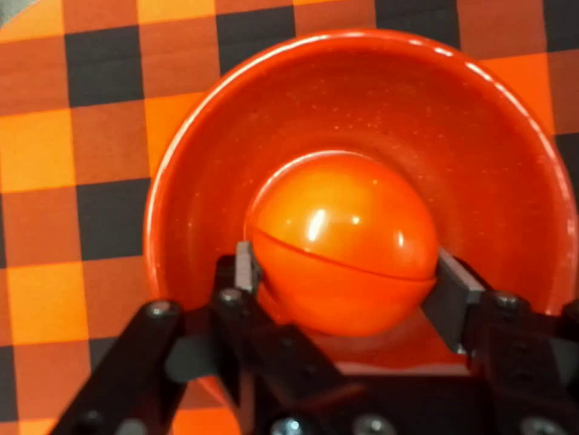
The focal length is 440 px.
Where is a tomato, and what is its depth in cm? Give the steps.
Location: (345, 241)
Opposite edges: (266, 280), (425, 205)
Span in the image = sqrt((425 - 266)^2 + (280 - 205)^2) = 176 px
Actual span ≈ 6.0 cm
Depth = focal length * actual span / span in the image = 440 * 6.0 / 176 = 15.0 cm
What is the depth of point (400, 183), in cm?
15.3
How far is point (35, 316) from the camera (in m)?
0.234
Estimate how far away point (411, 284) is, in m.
0.144
